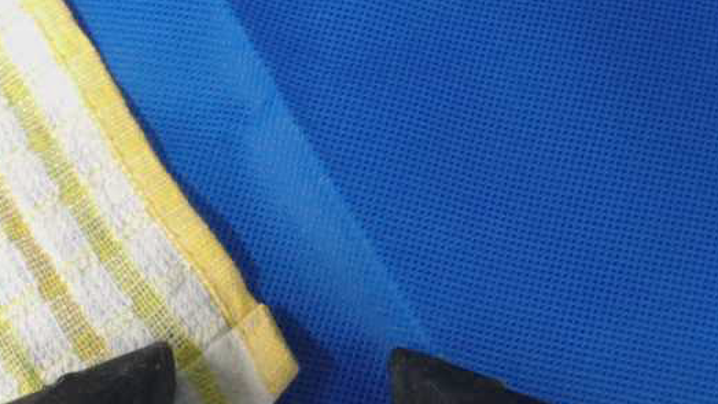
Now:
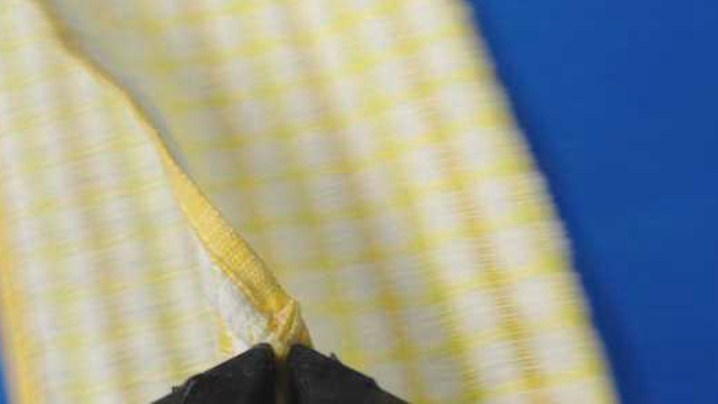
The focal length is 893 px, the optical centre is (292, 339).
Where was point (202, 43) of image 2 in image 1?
out of view
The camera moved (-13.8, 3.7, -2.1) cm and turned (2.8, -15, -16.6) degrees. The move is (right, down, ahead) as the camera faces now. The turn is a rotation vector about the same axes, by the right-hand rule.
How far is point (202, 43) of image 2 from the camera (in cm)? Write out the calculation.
Match in image 1: out of view, so can't triangulate
Estimated depth ≈ 24.4 cm
